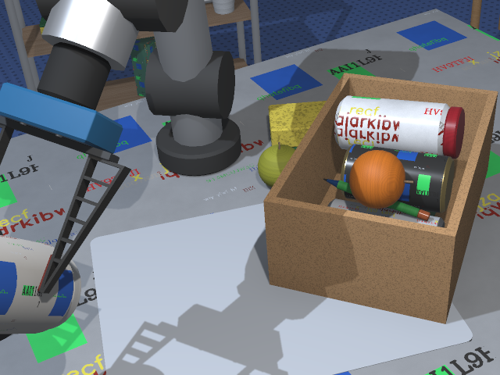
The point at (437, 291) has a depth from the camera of 0.80m.
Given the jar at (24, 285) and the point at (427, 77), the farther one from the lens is the point at (427, 77).
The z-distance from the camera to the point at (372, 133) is 0.92m.
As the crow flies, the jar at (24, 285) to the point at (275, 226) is 0.32m.
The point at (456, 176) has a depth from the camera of 1.03m.
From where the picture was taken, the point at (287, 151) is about 1.01m away.
